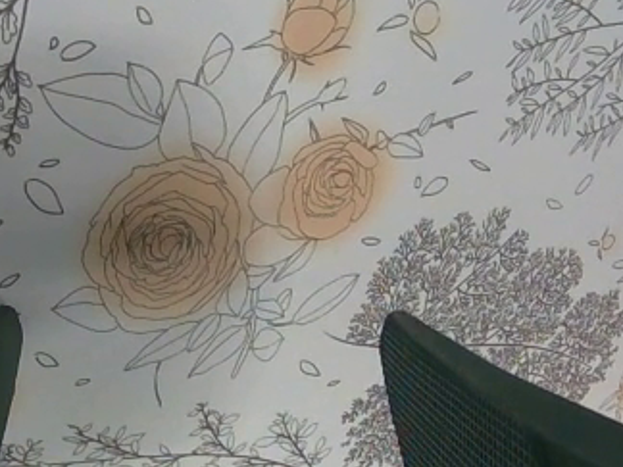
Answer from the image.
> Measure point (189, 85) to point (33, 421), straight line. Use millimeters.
About 80 millimetres
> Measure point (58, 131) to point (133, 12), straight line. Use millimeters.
About 26 millimetres
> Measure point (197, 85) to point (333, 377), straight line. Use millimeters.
About 94 millimetres
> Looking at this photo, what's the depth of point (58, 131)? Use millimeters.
About 135 millimetres
